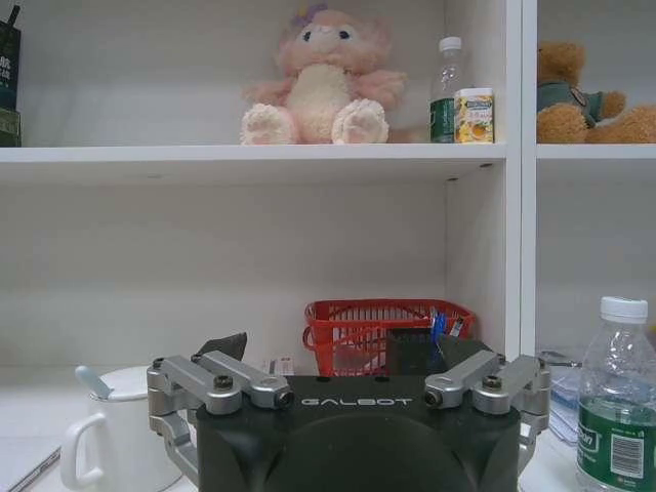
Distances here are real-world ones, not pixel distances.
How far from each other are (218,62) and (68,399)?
1.974 ft

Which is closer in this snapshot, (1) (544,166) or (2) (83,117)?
(1) (544,166)

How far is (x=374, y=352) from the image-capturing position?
56.4cm

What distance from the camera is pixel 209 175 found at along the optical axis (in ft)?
1.993

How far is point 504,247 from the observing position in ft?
1.654

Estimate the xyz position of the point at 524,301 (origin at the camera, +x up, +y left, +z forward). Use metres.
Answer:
(-0.066, -0.252, 0.501)

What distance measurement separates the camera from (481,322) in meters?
0.580

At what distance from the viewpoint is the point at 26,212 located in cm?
72.1

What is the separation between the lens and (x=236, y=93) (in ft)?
2.365

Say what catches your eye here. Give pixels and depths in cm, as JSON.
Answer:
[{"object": "mug", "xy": [113, 431], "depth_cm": 35.1}]

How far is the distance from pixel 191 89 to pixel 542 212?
68.2cm

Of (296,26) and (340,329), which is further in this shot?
(296,26)

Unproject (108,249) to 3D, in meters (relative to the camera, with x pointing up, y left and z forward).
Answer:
(0.000, 0.391, 0.726)

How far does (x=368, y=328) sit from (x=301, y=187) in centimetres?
30.2

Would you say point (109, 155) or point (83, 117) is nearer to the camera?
point (109, 155)

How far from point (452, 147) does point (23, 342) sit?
804 millimetres

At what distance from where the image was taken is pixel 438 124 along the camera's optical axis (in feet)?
1.941

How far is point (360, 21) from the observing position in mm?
642
